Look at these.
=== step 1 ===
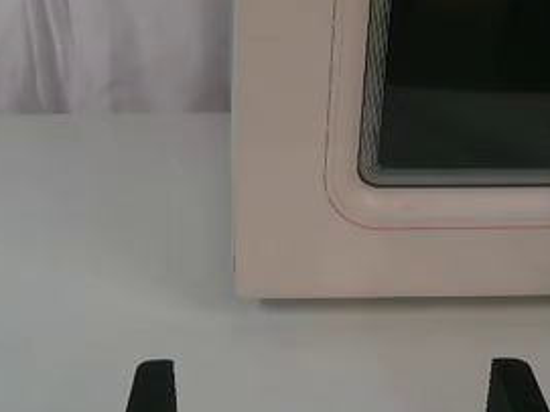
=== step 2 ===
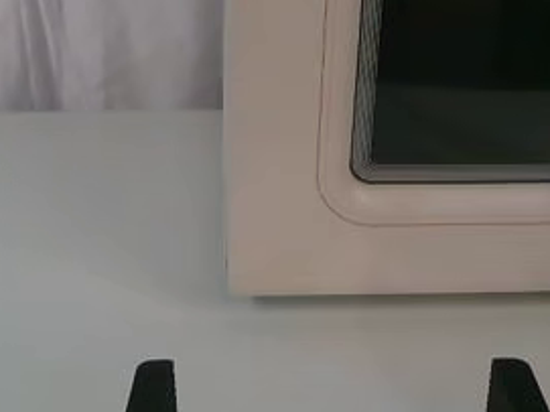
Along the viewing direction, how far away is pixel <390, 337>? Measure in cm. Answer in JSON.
{"result_cm": 39.0}
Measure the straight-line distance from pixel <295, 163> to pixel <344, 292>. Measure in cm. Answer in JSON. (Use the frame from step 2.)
{"result_cm": 7.6}
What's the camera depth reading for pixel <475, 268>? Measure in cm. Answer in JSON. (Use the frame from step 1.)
{"result_cm": 38.8}
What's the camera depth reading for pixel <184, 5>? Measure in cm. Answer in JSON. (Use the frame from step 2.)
{"result_cm": 65.9}
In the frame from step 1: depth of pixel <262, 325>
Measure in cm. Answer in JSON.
{"result_cm": 40.2}
